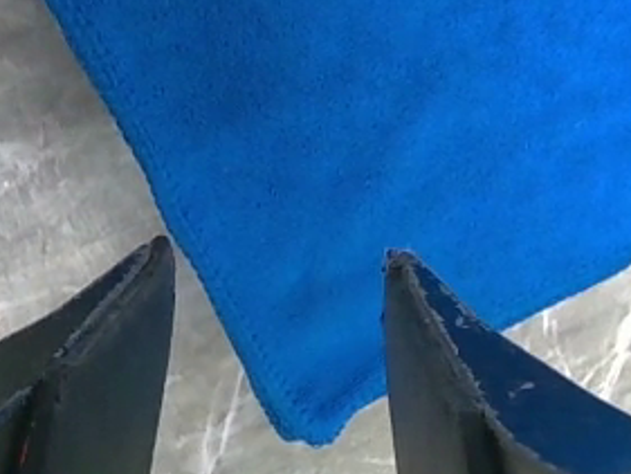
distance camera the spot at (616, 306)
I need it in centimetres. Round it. 28 cm
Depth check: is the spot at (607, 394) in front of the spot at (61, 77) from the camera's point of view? no
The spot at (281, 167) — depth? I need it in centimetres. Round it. 21 cm
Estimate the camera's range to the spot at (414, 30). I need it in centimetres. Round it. 20 cm
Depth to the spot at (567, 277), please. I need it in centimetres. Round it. 26 cm
